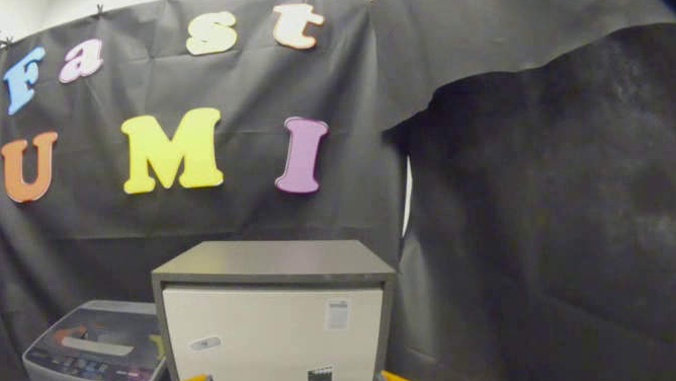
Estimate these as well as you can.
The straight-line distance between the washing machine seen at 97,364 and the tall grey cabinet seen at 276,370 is 43 centimeters.
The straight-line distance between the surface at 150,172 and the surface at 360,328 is 72 centimeters.
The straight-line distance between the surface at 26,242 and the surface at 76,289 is 27 centimeters.
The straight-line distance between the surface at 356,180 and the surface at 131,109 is 69 centimeters.
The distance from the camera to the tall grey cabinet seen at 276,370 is 44 centimeters.
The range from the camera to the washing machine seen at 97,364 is 46 centimeters.
